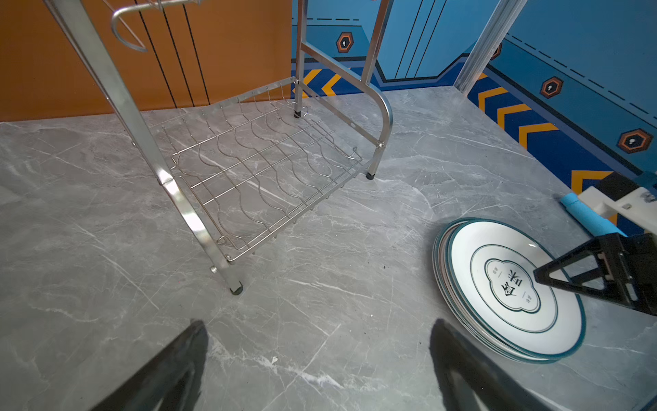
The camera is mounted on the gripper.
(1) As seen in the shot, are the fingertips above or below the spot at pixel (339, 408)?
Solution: above
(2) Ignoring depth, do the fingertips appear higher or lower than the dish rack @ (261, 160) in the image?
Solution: lower
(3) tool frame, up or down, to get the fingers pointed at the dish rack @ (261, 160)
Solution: down
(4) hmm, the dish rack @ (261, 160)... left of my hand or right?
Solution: left
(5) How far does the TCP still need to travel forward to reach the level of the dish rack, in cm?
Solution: 38.3 centimetres
